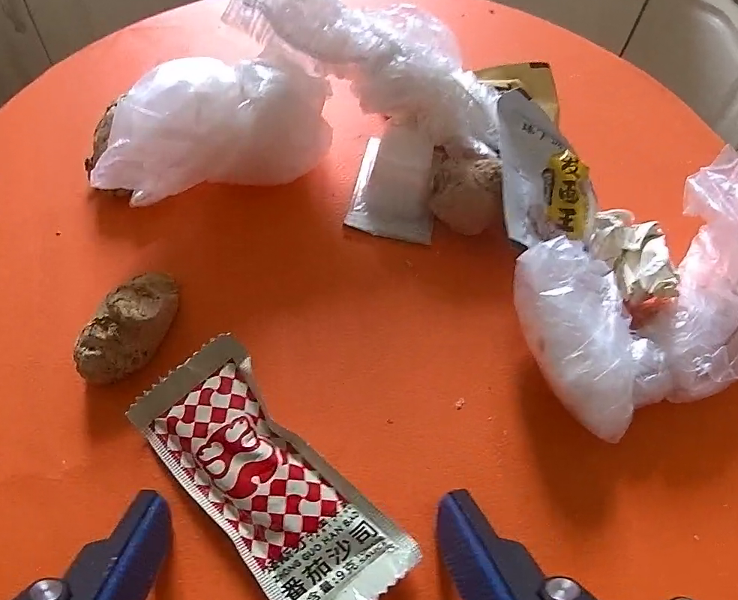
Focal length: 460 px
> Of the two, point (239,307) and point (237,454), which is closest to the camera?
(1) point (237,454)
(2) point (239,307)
1
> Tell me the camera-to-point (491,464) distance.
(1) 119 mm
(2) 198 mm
1
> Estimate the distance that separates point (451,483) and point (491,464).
13 mm.
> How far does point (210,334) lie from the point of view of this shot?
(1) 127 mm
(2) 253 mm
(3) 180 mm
1
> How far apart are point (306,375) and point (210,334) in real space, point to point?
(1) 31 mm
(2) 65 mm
1
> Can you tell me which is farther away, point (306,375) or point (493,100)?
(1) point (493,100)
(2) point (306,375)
1
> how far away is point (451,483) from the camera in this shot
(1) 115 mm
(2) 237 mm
1
